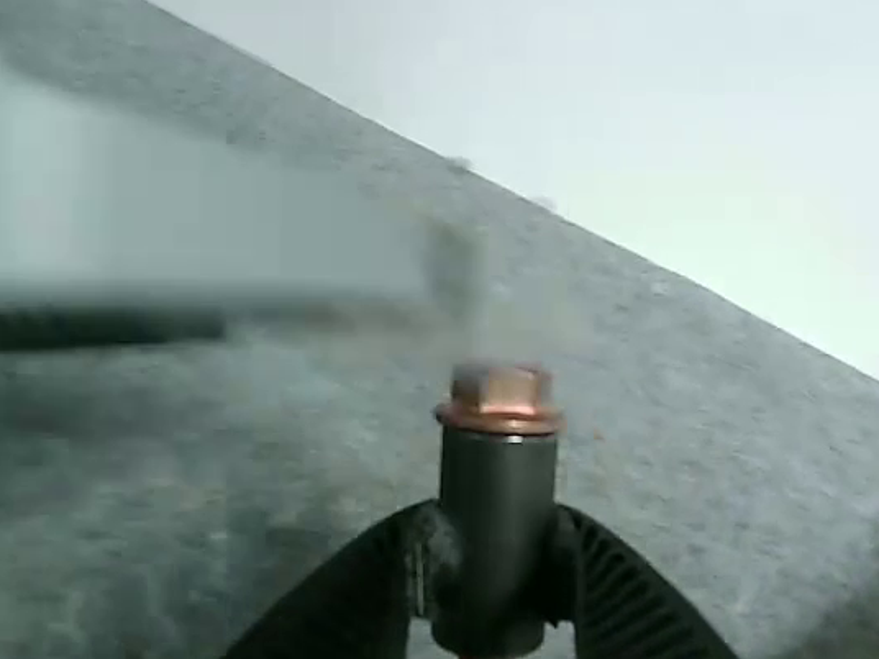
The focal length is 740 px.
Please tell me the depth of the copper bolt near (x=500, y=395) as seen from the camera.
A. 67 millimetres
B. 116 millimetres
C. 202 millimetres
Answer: B
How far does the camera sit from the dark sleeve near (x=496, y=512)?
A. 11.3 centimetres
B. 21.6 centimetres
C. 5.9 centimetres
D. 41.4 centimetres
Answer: A
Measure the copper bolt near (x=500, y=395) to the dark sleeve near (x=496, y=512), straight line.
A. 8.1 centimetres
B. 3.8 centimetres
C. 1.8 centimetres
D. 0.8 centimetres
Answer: C
